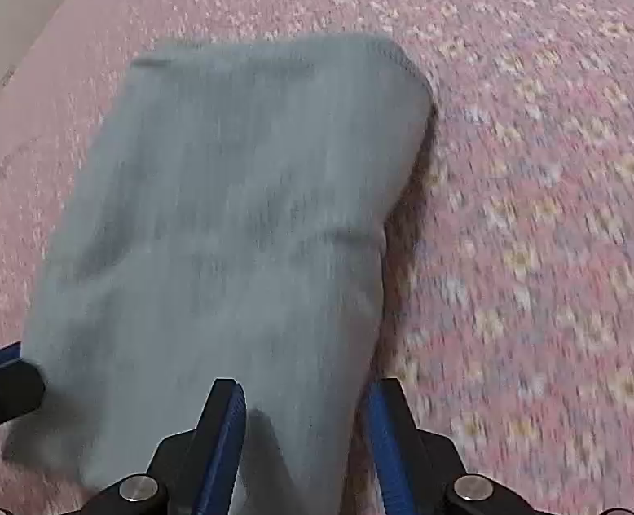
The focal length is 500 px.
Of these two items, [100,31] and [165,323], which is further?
[100,31]

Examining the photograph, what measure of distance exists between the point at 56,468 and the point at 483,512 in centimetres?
16.1

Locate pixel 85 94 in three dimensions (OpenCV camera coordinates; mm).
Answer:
(-162, -115, 314)

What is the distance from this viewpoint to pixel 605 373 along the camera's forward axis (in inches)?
3.72

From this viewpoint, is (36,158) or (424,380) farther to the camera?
(36,158)

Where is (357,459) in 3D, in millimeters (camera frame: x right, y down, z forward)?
(10, 48, 113)

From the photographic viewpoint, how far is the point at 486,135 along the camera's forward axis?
134 millimetres

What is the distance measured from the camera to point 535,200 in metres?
0.119

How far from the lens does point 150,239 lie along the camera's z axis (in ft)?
0.531

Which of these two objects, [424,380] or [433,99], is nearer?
[424,380]

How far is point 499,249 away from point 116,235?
0.127 metres

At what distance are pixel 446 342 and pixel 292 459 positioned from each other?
45 mm

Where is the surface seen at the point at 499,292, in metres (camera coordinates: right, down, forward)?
(0.044, 0.008, 0.115)

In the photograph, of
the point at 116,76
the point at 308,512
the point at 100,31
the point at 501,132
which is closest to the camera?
the point at 308,512

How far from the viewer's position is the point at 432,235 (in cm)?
13.0

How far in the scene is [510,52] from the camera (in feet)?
0.467

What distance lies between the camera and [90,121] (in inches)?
11.23

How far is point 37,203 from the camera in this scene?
27.5 centimetres

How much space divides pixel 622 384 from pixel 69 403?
172mm

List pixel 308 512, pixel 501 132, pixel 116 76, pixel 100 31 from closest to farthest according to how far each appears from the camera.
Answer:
pixel 308 512, pixel 501 132, pixel 116 76, pixel 100 31

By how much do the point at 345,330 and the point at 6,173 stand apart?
352 mm

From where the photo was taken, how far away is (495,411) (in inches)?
4.09

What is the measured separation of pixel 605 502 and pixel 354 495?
59mm
